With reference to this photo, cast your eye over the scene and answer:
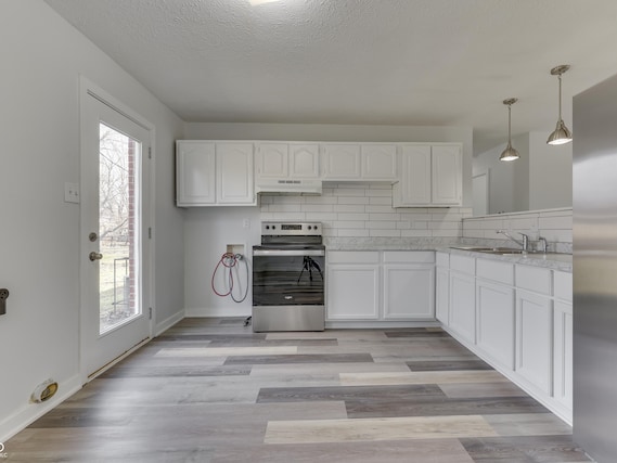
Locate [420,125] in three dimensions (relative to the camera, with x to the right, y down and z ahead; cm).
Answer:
(136, -129, 382)

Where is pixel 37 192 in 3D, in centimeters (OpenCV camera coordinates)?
(-150, -22, 183)

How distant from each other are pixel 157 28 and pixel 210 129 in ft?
5.89

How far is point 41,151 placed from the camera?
1.86 metres

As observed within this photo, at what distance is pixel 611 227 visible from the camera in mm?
1250

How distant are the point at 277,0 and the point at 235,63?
80 centimetres

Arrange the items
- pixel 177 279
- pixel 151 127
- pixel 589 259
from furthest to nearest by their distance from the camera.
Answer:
pixel 177 279 > pixel 151 127 > pixel 589 259

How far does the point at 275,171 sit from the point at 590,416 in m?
3.06

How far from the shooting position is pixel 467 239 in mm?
3757

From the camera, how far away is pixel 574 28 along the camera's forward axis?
1.94 metres

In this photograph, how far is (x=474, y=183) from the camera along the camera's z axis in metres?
5.62

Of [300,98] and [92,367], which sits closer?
[92,367]

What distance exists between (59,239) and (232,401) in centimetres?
144

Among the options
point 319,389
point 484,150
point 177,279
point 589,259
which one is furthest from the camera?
point 484,150

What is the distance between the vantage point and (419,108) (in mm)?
3305

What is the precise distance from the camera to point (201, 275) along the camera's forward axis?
386 cm

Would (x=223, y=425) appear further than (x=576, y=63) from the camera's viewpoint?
No

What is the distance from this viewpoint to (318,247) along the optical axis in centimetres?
334

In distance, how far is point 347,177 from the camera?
11.6 ft

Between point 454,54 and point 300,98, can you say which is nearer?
point 454,54

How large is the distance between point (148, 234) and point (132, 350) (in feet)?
3.34

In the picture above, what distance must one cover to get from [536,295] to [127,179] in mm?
3122

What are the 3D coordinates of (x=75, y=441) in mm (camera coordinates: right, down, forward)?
(-1160, 1050, 1639)
